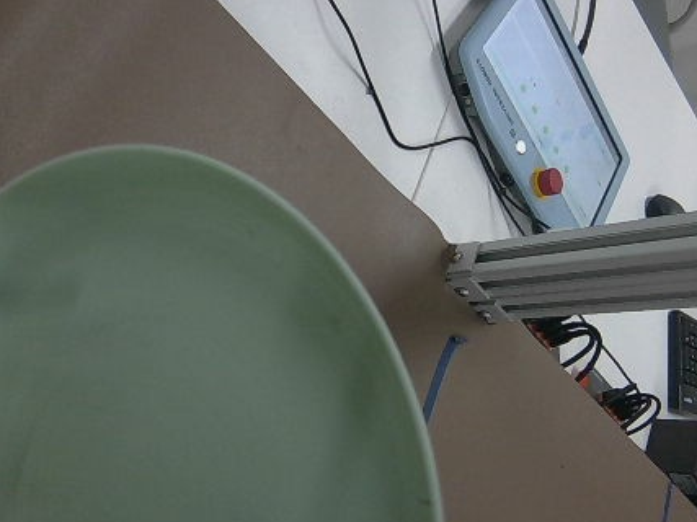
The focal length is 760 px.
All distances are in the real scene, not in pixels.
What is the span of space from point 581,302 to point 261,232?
0.375 metres

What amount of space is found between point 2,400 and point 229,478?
78mm

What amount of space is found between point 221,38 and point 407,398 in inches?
12.44

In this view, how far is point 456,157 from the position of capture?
75.6 centimetres

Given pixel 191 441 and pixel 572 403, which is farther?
pixel 572 403

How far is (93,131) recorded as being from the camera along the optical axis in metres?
0.369

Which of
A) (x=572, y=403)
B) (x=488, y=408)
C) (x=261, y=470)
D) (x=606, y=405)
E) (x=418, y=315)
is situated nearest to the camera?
(x=261, y=470)

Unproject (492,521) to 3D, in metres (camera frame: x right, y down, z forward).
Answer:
(0.107, 0.193, 0.561)

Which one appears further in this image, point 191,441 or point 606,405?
point 606,405

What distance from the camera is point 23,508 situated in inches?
8.76

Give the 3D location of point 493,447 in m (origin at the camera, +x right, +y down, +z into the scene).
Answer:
(0.110, 0.141, 0.572)

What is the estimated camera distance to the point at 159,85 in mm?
399

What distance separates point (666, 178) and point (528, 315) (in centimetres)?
69.7

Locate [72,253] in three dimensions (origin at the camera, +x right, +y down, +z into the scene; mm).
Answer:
(-77, -2, 215)

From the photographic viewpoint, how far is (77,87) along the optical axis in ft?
1.200

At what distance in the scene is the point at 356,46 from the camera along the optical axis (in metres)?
0.671

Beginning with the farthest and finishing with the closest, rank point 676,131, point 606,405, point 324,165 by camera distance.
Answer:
point 676,131 → point 606,405 → point 324,165

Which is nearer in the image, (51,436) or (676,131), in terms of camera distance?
(51,436)

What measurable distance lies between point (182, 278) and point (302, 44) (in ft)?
1.504

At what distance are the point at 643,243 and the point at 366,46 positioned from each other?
333 millimetres

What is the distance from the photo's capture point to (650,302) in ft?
1.581

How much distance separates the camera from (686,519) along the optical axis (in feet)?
2.648

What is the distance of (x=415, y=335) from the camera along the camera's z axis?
0.521 meters
